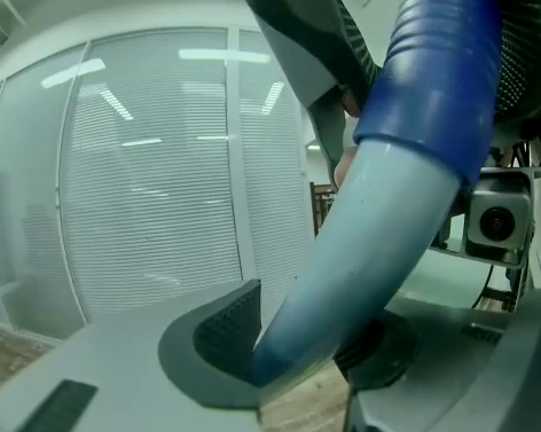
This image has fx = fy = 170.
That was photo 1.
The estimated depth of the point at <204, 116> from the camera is 100 cm.
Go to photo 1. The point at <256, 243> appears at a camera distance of 117 cm.
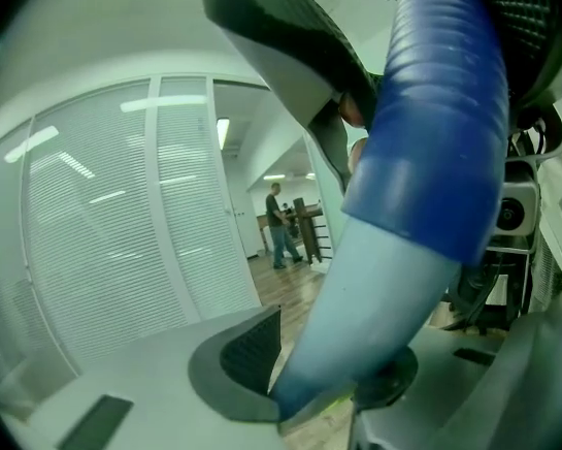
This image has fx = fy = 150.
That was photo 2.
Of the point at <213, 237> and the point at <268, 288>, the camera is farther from the point at <268, 288>.
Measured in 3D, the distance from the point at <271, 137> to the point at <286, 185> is 196 cm.
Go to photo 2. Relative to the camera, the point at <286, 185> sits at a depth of 496 cm.
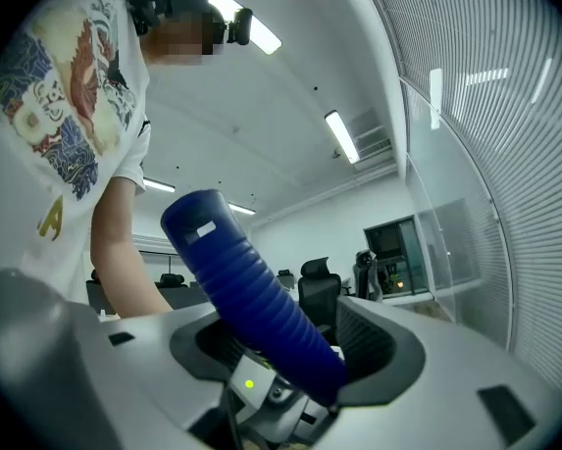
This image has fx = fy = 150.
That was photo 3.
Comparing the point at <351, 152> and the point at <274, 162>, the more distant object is the point at <274, 162>.
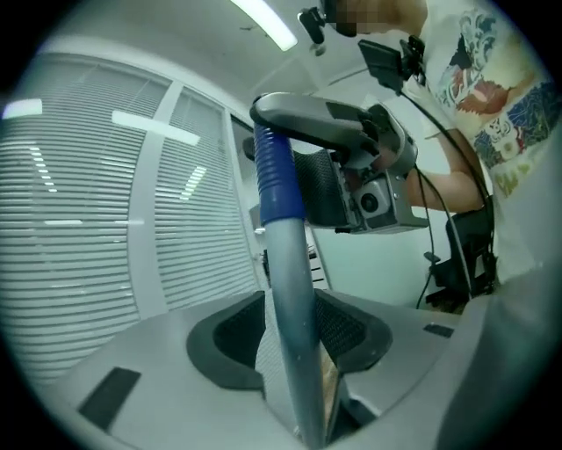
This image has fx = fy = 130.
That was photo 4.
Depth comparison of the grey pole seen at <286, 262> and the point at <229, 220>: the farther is the point at <229, 220>.
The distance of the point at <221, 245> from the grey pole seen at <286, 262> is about 56 cm.
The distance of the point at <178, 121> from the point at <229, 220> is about 66 cm.
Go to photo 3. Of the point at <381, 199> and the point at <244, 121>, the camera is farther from the point at <381, 199>.
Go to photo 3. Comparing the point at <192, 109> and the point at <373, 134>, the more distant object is the point at <373, 134>.
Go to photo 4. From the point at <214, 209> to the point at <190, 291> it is 36 cm.
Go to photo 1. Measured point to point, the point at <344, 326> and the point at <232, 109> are 128 cm apart.
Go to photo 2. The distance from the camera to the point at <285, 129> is 268 cm.
